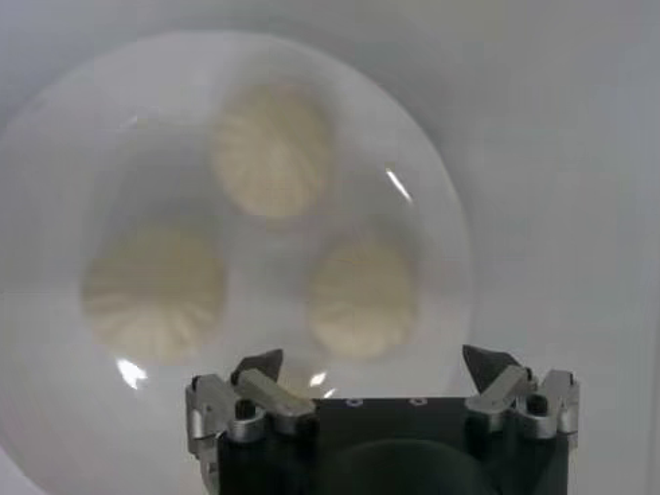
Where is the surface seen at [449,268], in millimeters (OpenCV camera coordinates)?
(89, 15, 324)

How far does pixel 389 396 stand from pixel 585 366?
19.5 centimetres

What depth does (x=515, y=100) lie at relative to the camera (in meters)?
0.355

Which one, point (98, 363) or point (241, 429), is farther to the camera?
point (98, 363)

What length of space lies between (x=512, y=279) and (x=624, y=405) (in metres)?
0.178

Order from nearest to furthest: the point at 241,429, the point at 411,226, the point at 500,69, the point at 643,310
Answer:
the point at 241,429
the point at 411,226
the point at 500,69
the point at 643,310

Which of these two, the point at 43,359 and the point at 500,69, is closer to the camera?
the point at 43,359

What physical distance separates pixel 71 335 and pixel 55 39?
0.178 m

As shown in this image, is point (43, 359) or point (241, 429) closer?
point (241, 429)

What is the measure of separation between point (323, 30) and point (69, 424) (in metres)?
0.306

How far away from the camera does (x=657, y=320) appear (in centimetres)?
39.8

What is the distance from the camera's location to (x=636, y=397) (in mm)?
396

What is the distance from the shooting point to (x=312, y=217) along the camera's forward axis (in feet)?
1.011

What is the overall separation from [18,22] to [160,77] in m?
0.088

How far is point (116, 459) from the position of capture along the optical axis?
0.281m

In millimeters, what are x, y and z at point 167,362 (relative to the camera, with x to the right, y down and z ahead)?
(-105, 74, 290)

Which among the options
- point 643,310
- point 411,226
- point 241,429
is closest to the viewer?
point 241,429

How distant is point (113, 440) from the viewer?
0.923 ft

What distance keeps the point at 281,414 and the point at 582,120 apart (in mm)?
364

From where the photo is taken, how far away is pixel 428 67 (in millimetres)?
336

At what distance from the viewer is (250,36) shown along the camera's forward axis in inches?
10.90

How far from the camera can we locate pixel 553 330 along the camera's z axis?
0.370m

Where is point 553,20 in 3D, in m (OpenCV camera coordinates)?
(0.188, -0.191, 0.364)
